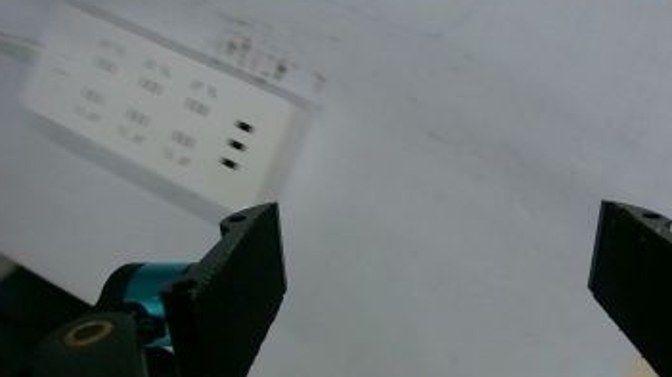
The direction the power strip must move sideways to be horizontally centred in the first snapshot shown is right.
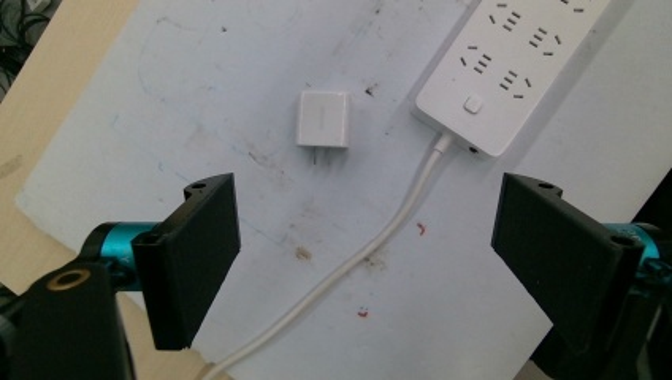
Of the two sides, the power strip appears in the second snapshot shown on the right.
